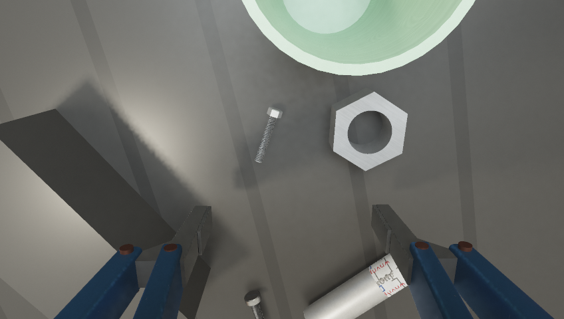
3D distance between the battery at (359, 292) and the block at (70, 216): 5.6 in
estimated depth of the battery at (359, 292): 7.6 in
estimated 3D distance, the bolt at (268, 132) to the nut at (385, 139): 2.2 in
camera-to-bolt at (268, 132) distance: 7.1 in
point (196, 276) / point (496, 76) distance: 7.1 in
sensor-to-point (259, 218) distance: 7.8 in
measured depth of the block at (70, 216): 5.9 in
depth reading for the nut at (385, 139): 6.9 in
